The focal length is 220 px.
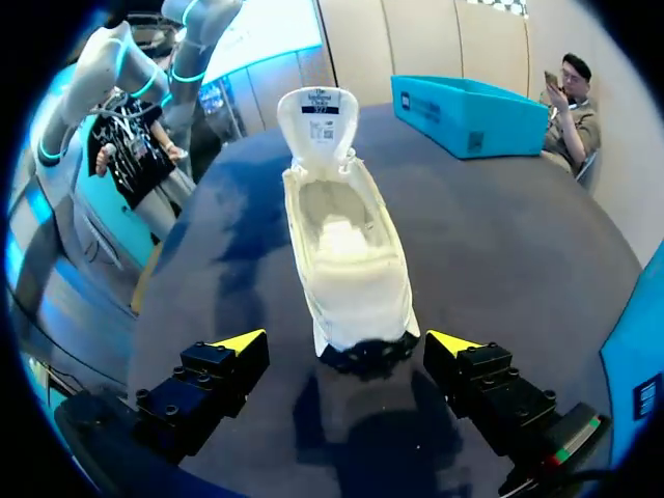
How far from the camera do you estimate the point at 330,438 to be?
133 millimetres

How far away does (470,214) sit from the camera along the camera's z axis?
263mm

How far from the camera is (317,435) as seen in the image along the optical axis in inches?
5.34

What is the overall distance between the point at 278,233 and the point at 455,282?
23.5 cm

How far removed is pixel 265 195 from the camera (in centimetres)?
37.4

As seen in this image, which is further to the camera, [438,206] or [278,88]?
[278,88]

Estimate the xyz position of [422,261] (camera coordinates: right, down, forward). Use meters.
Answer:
(0.083, 0.007, 0.229)

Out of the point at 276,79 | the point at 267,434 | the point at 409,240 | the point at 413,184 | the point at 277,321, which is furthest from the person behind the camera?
the point at 276,79

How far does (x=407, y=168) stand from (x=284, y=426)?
40.5cm

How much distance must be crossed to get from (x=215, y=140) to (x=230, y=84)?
0.583 meters

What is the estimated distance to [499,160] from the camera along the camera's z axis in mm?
348

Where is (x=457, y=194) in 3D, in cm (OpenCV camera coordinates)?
(16.7, -9.2, 29.3)

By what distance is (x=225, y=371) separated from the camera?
66 millimetres

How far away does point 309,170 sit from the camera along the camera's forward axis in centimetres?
20.2

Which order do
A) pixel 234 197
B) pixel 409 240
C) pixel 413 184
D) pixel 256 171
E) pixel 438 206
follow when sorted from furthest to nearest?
1. pixel 256 171
2. pixel 234 197
3. pixel 413 184
4. pixel 438 206
5. pixel 409 240

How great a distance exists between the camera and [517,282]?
187mm

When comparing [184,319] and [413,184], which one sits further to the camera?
[413,184]

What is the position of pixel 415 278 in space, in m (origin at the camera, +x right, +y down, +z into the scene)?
(0.071, 0.024, 0.218)

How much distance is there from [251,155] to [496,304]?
0.670 meters

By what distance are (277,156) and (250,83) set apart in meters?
1.671

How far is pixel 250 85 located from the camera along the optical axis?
1.361m

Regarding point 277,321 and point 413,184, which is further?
point 413,184

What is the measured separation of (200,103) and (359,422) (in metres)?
2.381
